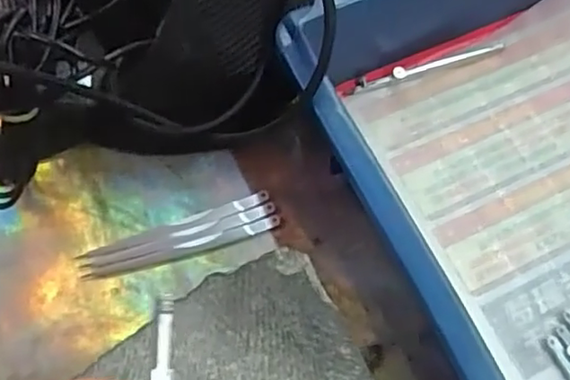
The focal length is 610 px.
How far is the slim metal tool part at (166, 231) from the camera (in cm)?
34.0
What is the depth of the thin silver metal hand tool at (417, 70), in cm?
38.4
